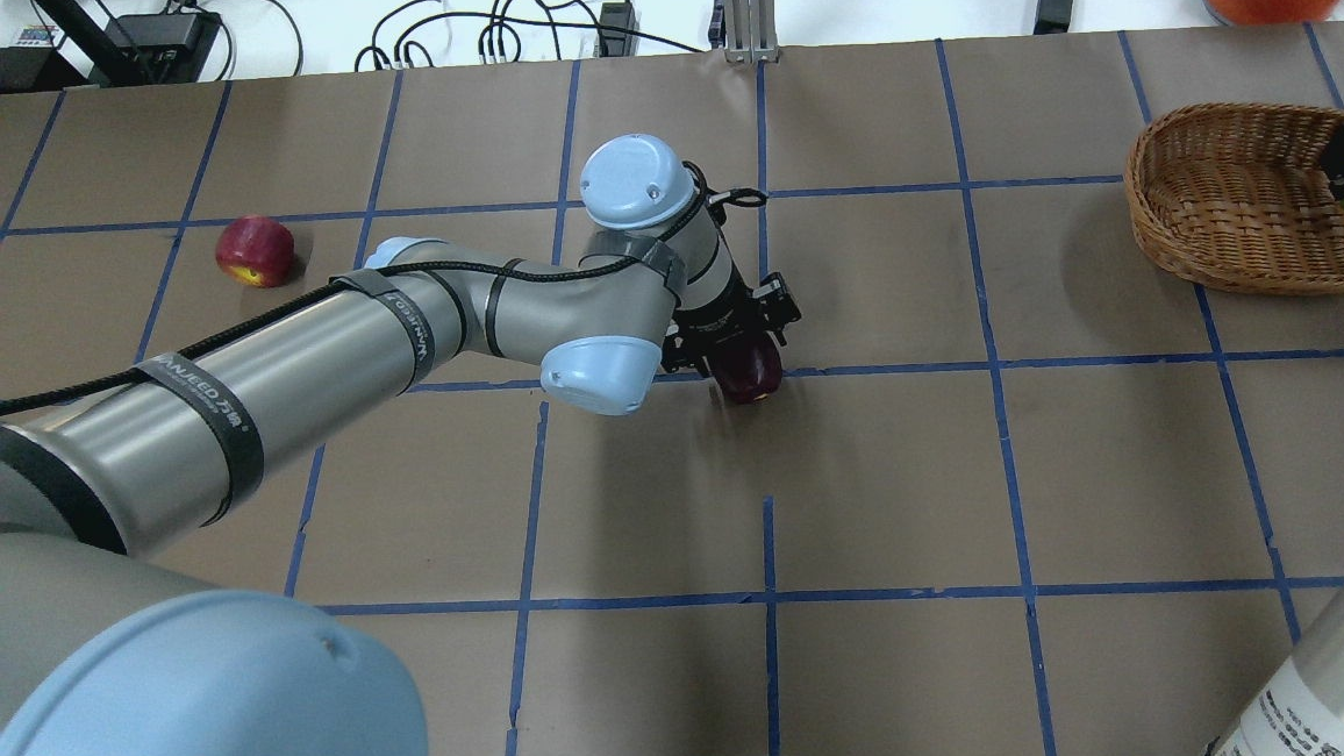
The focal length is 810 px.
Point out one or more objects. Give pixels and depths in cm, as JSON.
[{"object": "red yellow apple", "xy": [255, 251], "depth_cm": 91.0}, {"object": "black power adapter", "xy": [612, 43], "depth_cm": 116.9}]
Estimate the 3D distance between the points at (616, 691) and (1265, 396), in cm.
71.7
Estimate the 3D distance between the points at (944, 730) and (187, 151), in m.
1.16
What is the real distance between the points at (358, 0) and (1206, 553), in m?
1.40
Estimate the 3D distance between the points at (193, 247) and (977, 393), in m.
0.95
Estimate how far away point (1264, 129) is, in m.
0.92
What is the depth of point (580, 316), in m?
0.56
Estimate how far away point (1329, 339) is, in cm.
86.5
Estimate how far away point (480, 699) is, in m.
0.76
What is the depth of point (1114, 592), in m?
0.77
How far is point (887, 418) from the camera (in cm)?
85.7
